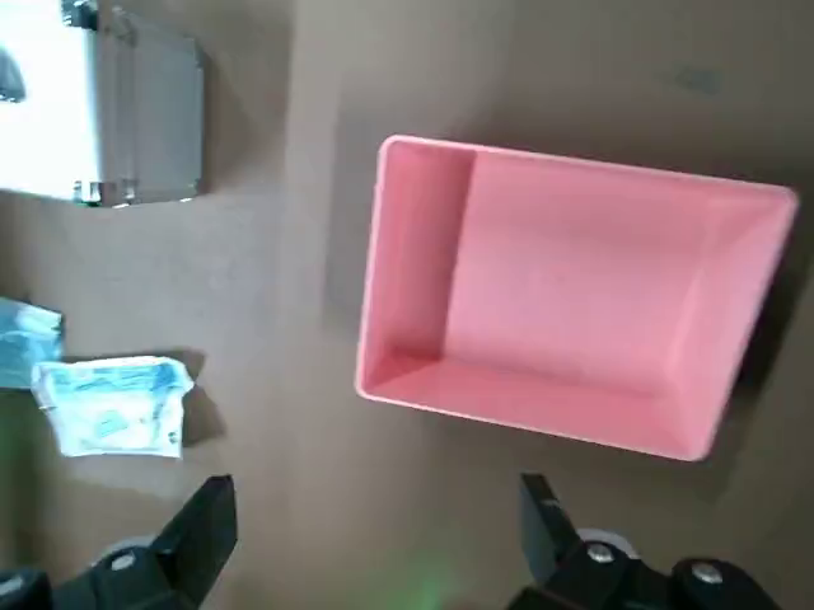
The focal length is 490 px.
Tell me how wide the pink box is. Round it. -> 0.32 m
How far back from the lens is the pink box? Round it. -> 0.51 m
